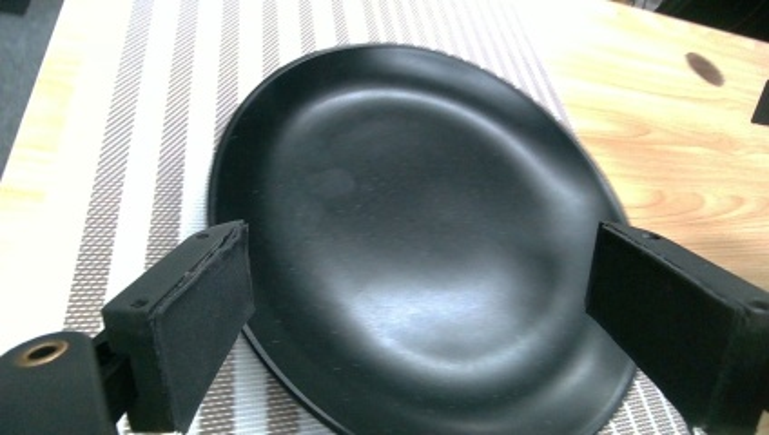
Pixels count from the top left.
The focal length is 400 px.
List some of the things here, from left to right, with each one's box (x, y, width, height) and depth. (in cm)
1. striped placemat: [63, 0, 624, 435]; 20.0 cm
2. black plate: [209, 45, 426, 390]; 19.9 cm

